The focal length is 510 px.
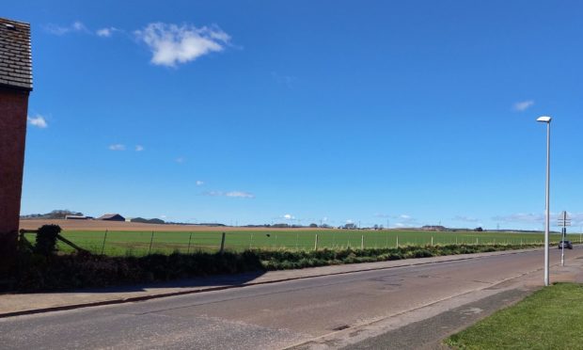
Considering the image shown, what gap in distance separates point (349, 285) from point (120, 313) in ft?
29.9

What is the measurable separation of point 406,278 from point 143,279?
425 inches

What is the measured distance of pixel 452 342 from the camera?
27.3 ft

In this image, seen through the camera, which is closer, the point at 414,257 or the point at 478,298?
the point at 478,298

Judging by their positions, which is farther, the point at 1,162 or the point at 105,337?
the point at 1,162

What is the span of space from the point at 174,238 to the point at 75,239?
20.3 meters

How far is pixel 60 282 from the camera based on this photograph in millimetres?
14469

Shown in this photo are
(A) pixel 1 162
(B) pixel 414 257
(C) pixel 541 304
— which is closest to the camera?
(C) pixel 541 304

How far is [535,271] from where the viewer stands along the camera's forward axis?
87.9 ft

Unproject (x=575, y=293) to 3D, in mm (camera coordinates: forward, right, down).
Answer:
(15797, 8859, 3675)

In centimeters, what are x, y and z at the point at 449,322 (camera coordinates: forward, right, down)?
(1078, 337, 313)

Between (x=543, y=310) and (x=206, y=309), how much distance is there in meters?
7.98

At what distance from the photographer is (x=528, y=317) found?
425 inches

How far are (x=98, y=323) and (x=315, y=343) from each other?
449cm

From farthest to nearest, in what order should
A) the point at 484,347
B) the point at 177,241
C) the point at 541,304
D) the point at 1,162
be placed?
the point at 177,241, the point at 1,162, the point at 541,304, the point at 484,347

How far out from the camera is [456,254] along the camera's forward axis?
44188 millimetres

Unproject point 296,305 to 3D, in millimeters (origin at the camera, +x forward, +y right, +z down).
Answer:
(13055, 133, 3352)

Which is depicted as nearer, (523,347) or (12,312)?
(523,347)

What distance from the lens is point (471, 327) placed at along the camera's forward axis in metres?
9.55

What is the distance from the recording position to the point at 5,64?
1623 centimetres

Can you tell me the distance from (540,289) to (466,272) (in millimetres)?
8221

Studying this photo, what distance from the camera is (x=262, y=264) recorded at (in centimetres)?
2269

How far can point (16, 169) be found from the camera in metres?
15.7
